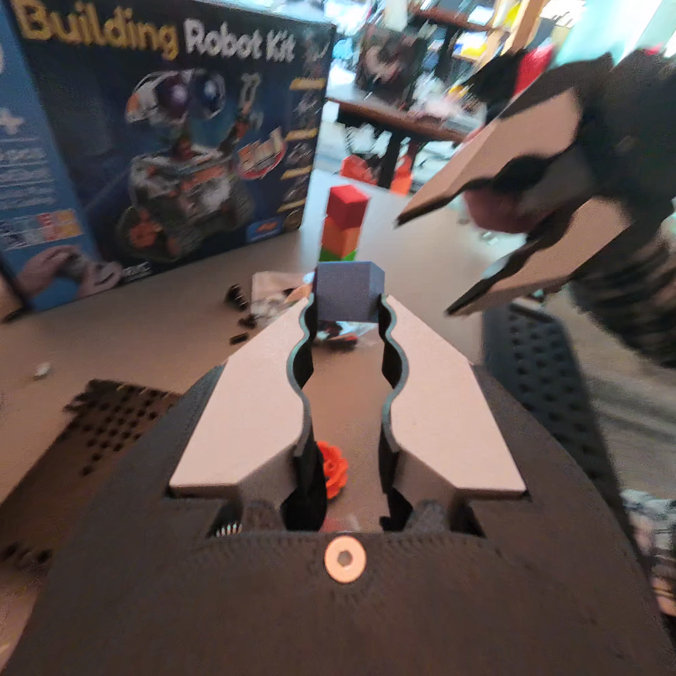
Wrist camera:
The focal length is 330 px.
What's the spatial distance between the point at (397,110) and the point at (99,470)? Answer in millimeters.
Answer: 1732 mm or so.
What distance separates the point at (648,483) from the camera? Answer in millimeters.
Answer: It's 1088 mm away.
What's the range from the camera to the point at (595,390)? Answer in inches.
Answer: Roughly 53.6 in from the viewpoint.
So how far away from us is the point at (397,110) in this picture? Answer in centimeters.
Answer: Roughly 145.7 cm.
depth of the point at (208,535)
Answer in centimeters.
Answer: Close to 5.7 cm.
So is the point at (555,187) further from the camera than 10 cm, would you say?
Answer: yes
